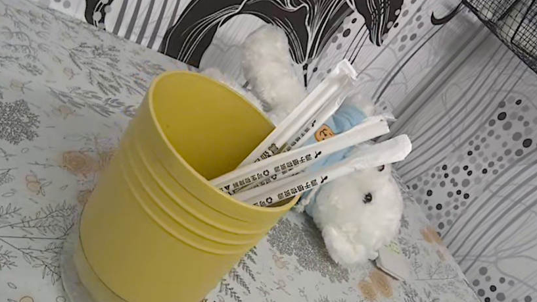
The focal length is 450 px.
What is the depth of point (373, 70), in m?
0.882
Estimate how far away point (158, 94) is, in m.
0.291
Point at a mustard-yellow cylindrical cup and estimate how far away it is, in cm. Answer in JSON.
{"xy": [169, 233], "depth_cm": 25.6}
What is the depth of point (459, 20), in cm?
86.6
